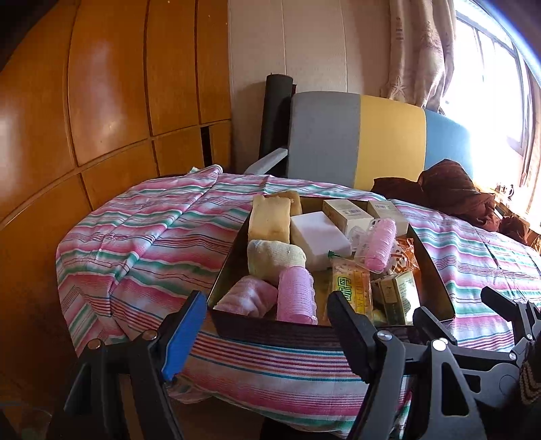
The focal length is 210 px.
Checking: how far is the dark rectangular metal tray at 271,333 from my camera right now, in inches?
7.3 inches
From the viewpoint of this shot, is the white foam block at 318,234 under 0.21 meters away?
no
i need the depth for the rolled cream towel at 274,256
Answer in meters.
0.234 meters
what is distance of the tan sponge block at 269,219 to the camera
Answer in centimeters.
28.4 centimeters
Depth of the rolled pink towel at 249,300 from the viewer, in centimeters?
19.7 centimeters
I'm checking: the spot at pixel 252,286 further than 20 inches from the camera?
no
